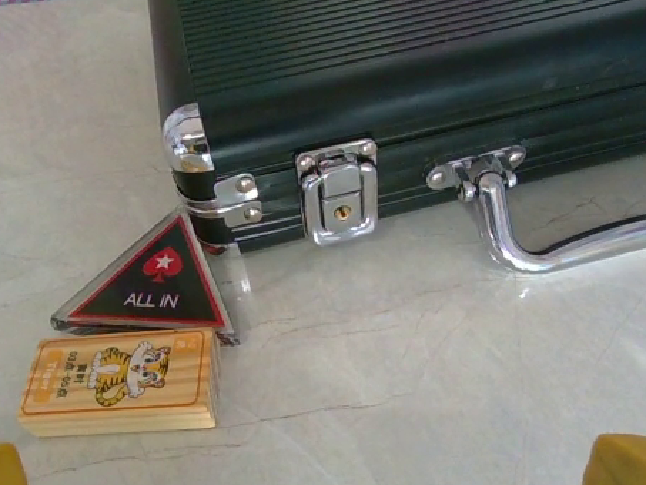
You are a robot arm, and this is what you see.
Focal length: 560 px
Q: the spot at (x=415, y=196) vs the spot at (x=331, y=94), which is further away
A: The spot at (x=415, y=196) sits farther back.
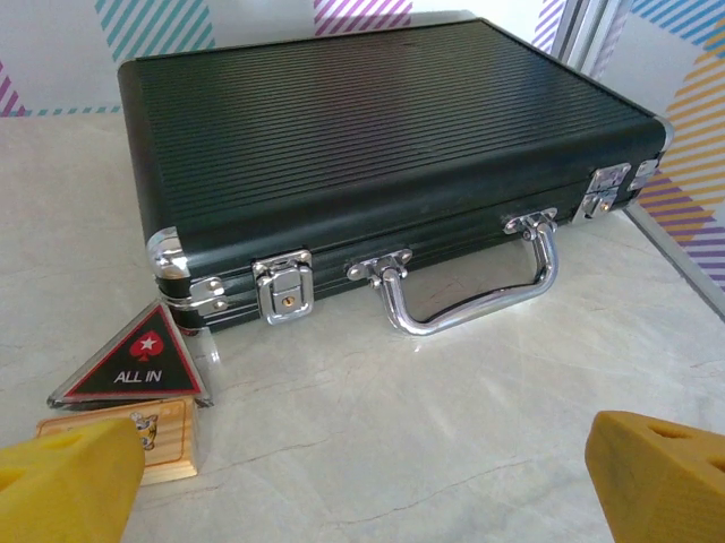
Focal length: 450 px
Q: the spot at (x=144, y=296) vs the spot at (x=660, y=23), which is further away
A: The spot at (x=660, y=23) sits farther back.
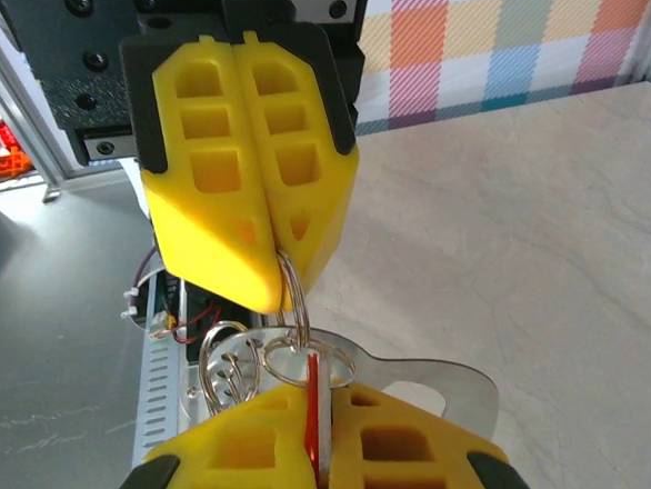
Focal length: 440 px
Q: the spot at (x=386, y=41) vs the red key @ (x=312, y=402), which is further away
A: The spot at (x=386, y=41) sits farther back.
